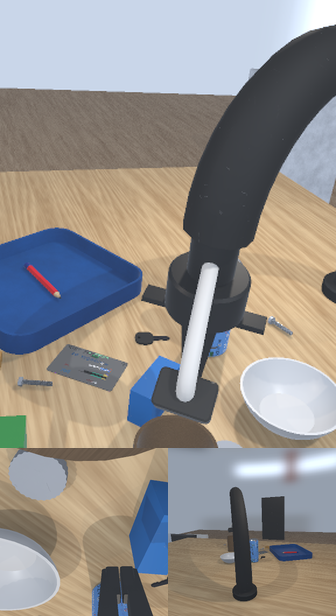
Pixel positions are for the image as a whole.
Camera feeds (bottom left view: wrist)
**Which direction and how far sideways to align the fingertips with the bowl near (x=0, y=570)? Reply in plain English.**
Roughly 12.2 centimeters to the left for the bowl near (x=0, y=570).

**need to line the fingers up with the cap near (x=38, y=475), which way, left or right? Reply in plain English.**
Left, that's it.

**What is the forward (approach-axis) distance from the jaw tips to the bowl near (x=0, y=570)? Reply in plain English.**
Estimated 8.3 centimeters.

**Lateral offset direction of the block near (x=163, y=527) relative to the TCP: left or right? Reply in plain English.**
It's right for the block near (x=163, y=527).

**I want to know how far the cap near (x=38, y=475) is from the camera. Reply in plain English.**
Estimated at 15.5 centimeters.

